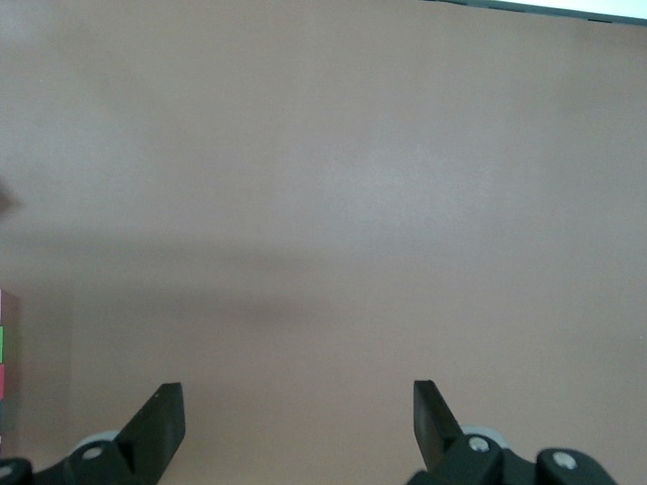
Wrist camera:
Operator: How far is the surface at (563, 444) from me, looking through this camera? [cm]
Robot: 63.2 cm
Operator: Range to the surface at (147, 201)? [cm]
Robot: 61.1 cm
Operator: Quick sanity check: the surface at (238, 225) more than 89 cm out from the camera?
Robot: Nope
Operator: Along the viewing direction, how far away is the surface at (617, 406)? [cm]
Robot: 62.5 cm
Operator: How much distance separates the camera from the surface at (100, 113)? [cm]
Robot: 60.0 cm
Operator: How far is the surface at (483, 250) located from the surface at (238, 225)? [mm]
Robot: 385 mm
